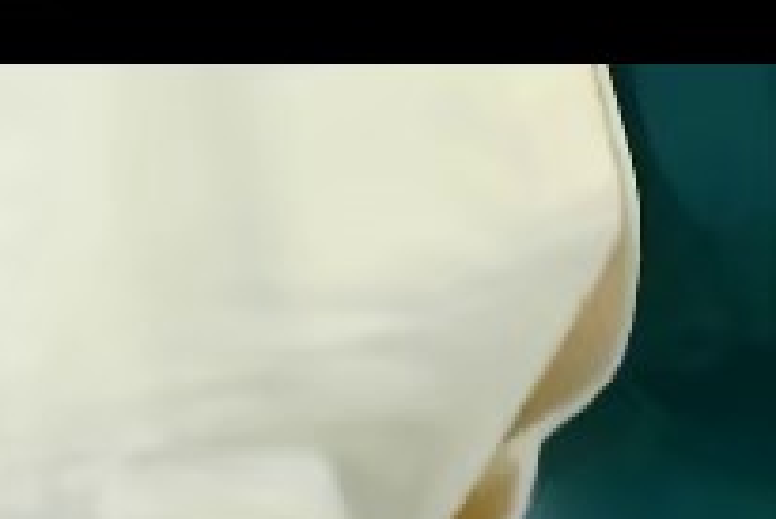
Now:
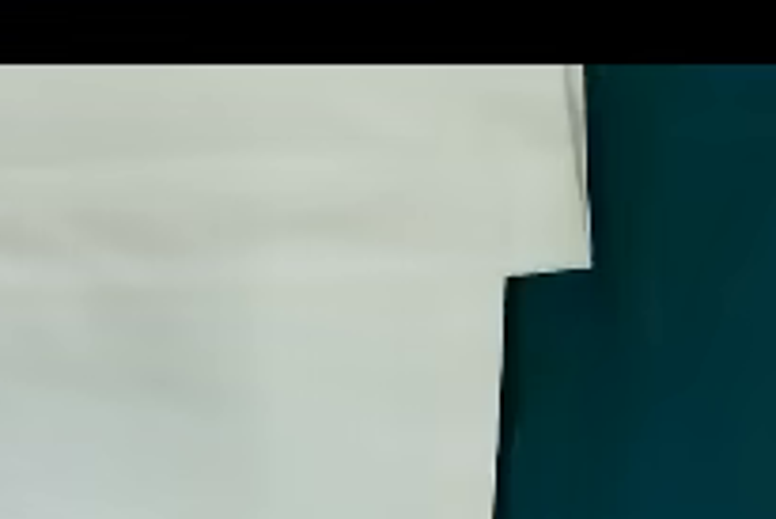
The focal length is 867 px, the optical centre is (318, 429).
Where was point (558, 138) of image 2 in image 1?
out of view
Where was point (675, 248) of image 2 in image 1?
out of view
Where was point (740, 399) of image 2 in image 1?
out of view
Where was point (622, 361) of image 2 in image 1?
out of view
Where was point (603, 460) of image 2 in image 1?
out of view
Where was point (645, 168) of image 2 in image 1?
out of view
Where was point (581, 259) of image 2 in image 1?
out of view
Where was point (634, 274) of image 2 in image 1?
out of view
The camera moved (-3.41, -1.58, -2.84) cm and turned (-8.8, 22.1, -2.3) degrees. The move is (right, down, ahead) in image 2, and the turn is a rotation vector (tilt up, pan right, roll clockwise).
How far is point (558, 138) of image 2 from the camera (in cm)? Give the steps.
Same point in image 1: out of view, so can't triangulate
Estimated depth: about 23.8 cm
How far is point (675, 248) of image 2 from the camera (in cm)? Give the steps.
Same point in image 1: out of view, so can't triangulate
Estimated depth: about 24.3 cm
